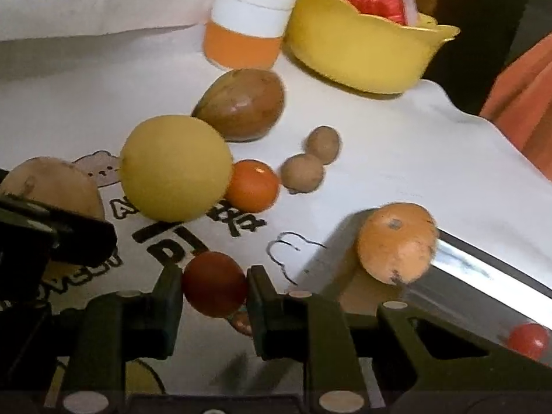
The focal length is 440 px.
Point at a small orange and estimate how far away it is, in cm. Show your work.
Location: (253, 189)
Endpoints: (246, 212), (261, 162)
Size in the image = sqrt((261 - 246)^2 + (212 - 162)^2) = 52 px
Physical size: about 3.0 cm
Distance = focal length * physical size / size in the image = 440 * 3.0 / 52 = 25.4 cm
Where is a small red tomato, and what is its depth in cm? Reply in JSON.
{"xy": [528, 340], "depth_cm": 18.1}
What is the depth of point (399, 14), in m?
0.398
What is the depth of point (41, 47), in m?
0.327
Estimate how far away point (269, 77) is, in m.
0.308
